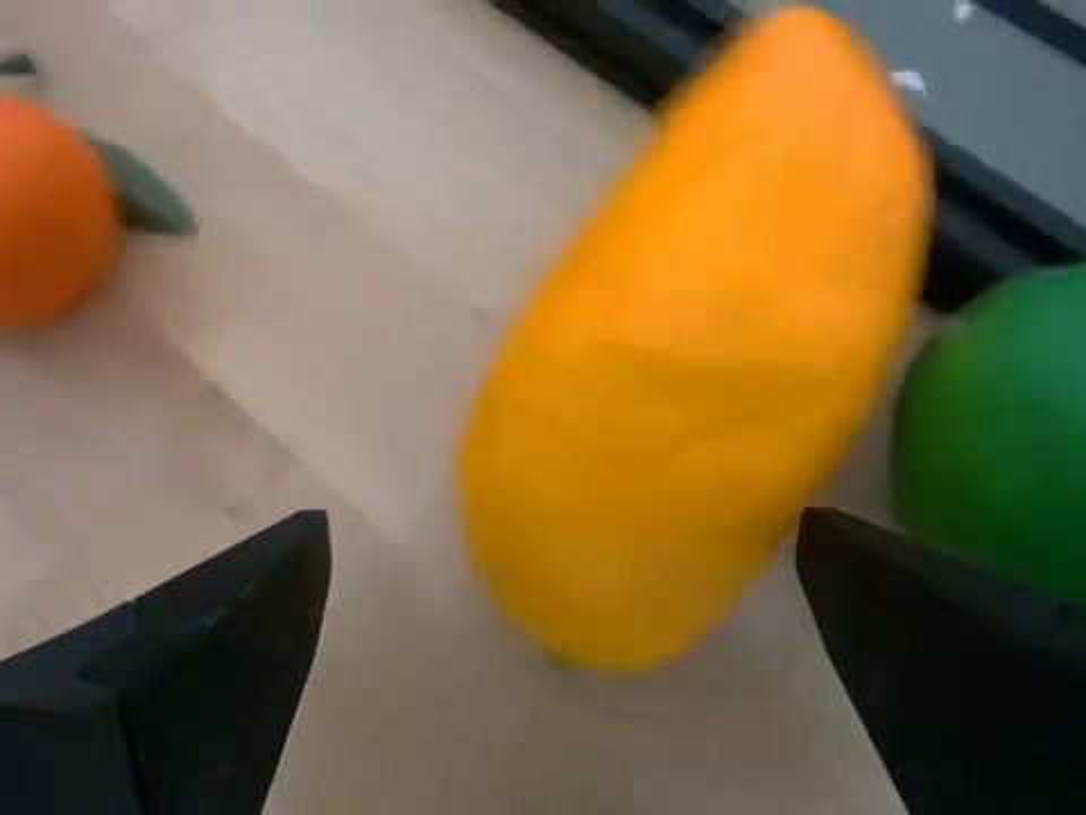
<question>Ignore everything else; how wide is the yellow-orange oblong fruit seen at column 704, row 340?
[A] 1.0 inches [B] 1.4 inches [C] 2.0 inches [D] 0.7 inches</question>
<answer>C</answer>
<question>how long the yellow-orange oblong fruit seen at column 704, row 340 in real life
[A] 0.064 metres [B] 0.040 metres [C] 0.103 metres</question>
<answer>C</answer>
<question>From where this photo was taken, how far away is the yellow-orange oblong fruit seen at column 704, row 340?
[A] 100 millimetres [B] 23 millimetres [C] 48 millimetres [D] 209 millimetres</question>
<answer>A</answer>
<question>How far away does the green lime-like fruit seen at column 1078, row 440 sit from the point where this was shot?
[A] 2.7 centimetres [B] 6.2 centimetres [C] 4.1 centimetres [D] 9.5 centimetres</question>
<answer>D</answer>
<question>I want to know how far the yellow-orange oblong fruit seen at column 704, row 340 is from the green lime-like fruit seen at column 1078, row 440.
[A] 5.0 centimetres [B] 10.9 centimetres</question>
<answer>A</answer>
